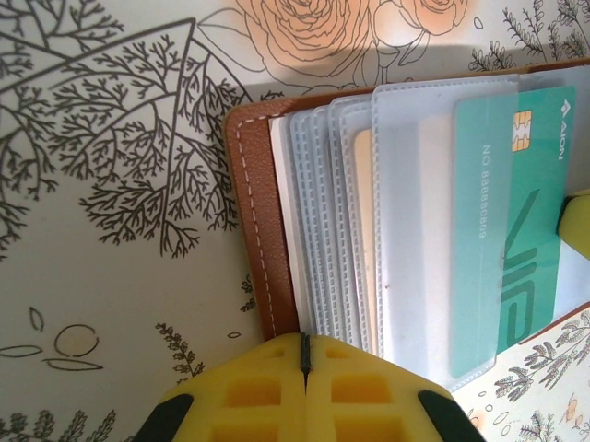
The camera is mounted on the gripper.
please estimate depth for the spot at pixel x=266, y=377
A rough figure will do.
About 3 inches
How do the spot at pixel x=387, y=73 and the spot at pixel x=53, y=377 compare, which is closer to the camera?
The spot at pixel x=53, y=377
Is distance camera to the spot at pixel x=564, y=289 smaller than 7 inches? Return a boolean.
True
